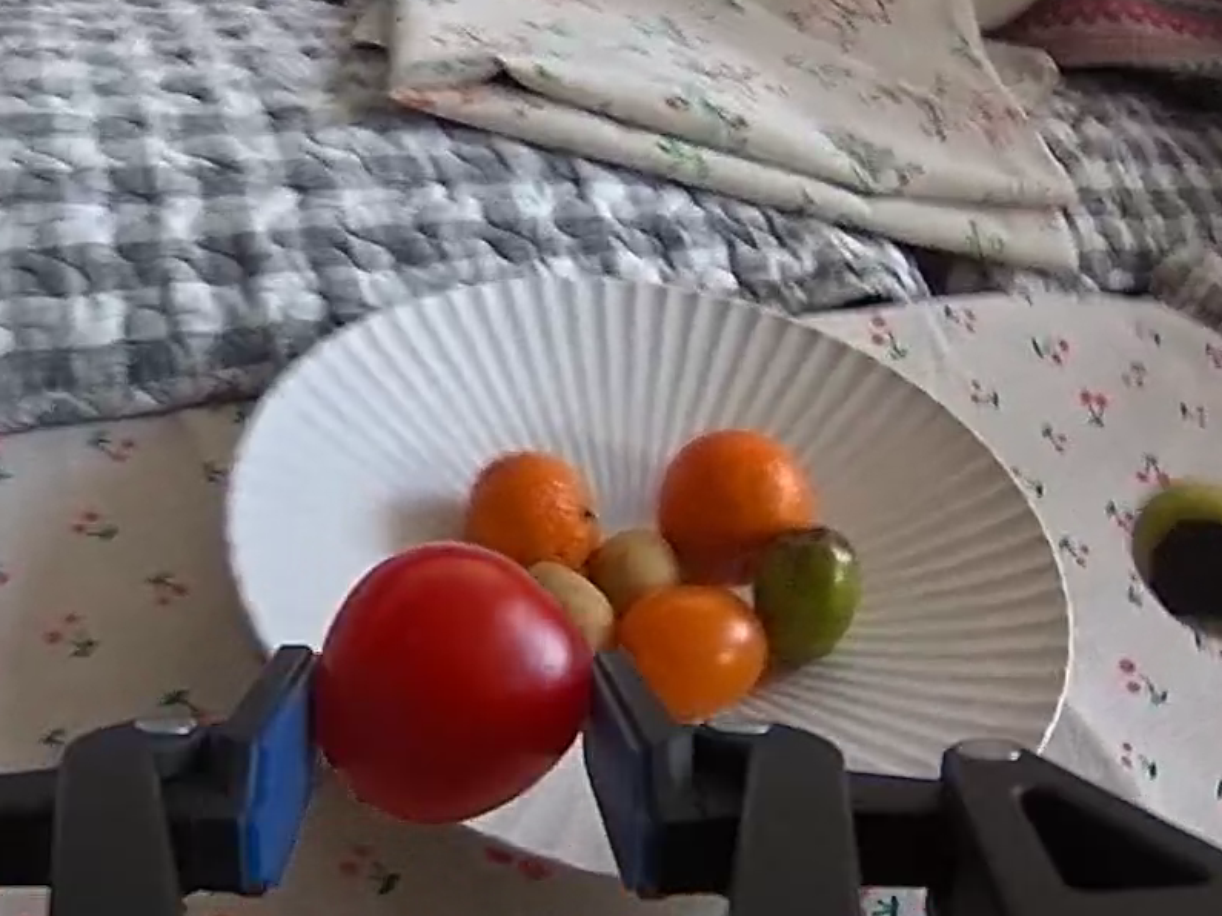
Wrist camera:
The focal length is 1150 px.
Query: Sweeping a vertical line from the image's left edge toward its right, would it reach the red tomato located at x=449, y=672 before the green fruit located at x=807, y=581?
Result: yes
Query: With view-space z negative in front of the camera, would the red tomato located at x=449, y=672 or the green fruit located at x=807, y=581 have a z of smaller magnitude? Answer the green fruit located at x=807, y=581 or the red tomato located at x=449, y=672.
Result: the red tomato
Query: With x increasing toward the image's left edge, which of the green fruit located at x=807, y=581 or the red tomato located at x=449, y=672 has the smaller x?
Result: the green fruit
